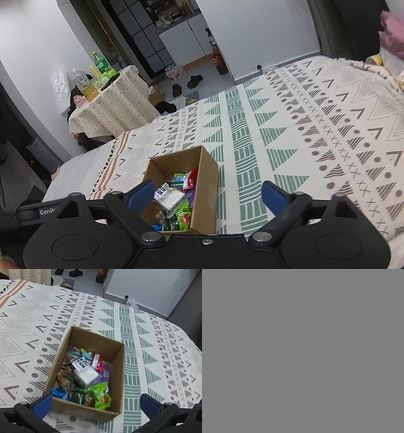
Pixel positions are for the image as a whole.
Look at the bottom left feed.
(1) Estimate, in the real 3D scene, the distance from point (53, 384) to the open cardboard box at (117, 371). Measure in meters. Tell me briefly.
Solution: Taking depth into account, point (53, 384) and the open cardboard box at (117, 371) are 0.159 meters apart.
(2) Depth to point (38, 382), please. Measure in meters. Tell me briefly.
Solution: Looking through the camera, point (38, 382) is about 0.329 meters away.
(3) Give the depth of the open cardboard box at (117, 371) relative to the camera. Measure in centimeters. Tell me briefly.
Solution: Looking through the camera, the open cardboard box at (117, 371) is about 34.8 centimeters away.
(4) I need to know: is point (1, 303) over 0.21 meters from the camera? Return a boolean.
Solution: true
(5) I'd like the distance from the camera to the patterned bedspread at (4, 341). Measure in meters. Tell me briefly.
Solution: Along the camera's viewing axis, the patterned bedspread at (4, 341) is 0.375 meters out.
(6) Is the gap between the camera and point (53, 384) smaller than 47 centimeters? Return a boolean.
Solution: true
